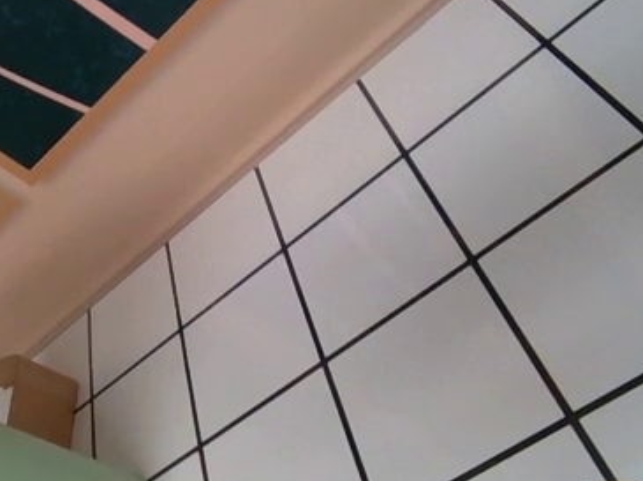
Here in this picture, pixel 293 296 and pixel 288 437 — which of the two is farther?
pixel 293 296

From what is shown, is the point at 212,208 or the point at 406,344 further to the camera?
the point at 212,208

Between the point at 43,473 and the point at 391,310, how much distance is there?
21.1 cm

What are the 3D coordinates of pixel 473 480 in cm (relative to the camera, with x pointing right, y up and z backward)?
(6.6, -10.6, -31.5)

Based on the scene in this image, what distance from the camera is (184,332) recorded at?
19.46 inches

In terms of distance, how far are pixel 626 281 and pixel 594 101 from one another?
10.8 cm

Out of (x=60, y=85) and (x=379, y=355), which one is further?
(x=60, y=85)

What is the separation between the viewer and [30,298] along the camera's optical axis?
617 millimetres

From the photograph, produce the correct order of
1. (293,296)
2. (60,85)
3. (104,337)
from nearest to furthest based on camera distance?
(293,296)
(60,85)
(104,337)

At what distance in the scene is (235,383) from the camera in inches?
17.16

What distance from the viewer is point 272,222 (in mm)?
495

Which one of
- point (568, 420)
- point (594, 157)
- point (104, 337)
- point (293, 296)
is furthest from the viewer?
point (104, 337)

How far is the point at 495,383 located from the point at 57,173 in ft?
1.248

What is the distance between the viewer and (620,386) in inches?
11.80

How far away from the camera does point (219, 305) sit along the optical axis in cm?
48.4

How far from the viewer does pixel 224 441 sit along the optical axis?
0.415m

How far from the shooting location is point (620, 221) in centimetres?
33.9

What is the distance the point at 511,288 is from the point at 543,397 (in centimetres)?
5.9

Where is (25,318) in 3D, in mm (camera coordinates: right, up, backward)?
(-281, -73, -629)

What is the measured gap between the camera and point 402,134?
1.507ft

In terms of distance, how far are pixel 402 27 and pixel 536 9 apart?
105 millimetres

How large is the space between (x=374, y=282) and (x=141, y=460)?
19.8 cm

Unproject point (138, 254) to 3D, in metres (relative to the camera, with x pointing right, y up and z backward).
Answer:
(-0.160, -0.012, -0.595)
